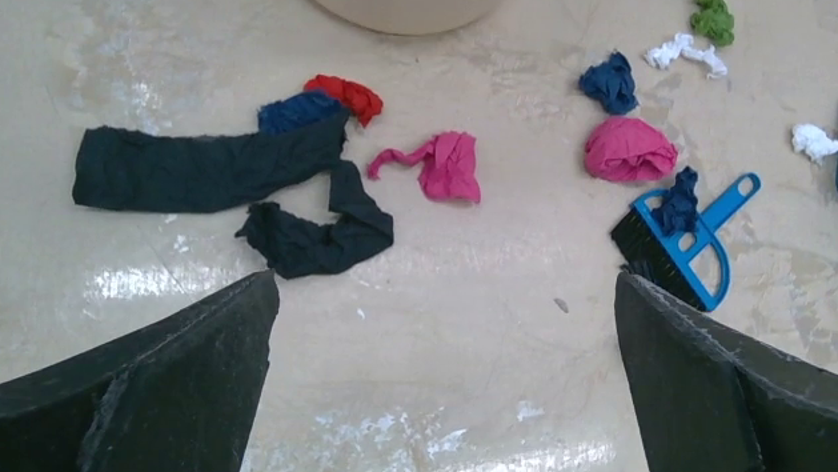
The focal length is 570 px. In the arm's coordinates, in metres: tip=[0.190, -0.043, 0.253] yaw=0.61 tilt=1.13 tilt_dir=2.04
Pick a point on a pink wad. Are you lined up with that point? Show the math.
Pink wad: pixel (630, 150)
Spot straight below the gripper: (350, 318)
Error right in the picture ≈ 0.198 m
Error up in the picture ≈ 0.128 m
Picture right, in the arm's axes = (cos(yaw), sin(yaw)) = (cos(0.61), sin(0.61)) = (0.820, 0.573)
Picture up, in the arm's axes = (-sin(yaw), cos(yaw)) = (-0.573, 0.820)
Move = error right × picture right + error up × picture up = 0.198 × (0.820, 0.573) + 0.128 × (-0.573, 0.820) = (0.089, 0.218) m
Goal = tip + move = (0.190, -0.043) + (0.089, 0.218) = (0.279, 0.175) m
Length of the move = √(0.089² + 0.218²) = 0.235 m
Lined up (within 0.02 m)? 0.235 ≥ 0.02, so no
